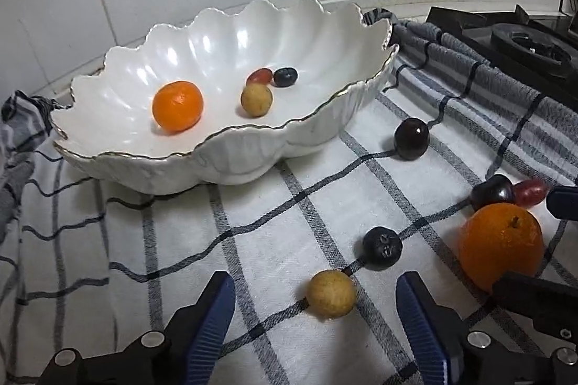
Which vertical direction in the frame gets the white scalloped bowl at 110,137 over to the small round tan-brown fruit at 331,295?
down
Left or right: which way does the small round tan-brown fruit at 331,295 travel to reach the white scalloped bowl at 110,137 in this shot?
left
With fingers that open to 0.9 cm, is the small round tan-brown fruit at 331,295 too wide for the gripper to close around it? (yes/no)
Yes.
Does moving the white scalloped bowl at 110,137 to where the small round tan-brown fruit at 331,295 is mean moving it farther from the camera or closer to the camera?
closer
